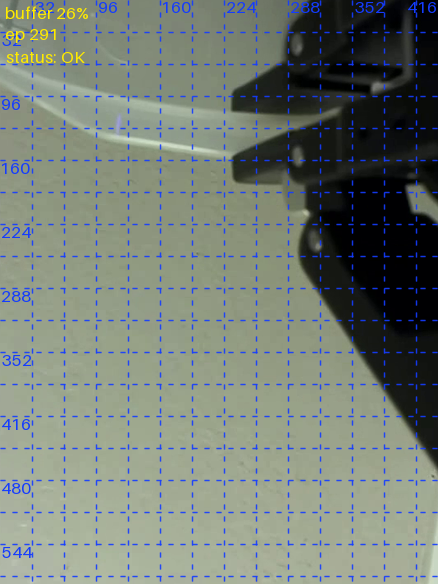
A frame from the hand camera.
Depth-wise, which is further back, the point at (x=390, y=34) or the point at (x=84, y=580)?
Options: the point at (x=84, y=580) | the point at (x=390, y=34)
the point at (x=84, y=580)
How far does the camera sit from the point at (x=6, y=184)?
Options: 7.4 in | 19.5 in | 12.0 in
19.5 in
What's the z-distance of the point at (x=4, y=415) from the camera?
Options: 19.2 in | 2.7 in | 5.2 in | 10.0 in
19.2 in
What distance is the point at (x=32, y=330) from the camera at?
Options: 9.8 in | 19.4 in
19.4 in
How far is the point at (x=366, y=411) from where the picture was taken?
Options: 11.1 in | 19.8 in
19.8 in
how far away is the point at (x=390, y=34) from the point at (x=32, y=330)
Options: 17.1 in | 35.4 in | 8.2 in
17.1 in
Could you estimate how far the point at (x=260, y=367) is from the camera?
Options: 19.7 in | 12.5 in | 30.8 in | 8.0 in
19.7 in
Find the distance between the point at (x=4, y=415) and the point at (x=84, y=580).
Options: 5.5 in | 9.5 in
5.5 in
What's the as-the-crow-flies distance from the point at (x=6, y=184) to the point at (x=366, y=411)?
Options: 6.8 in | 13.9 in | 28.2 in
13.9 in
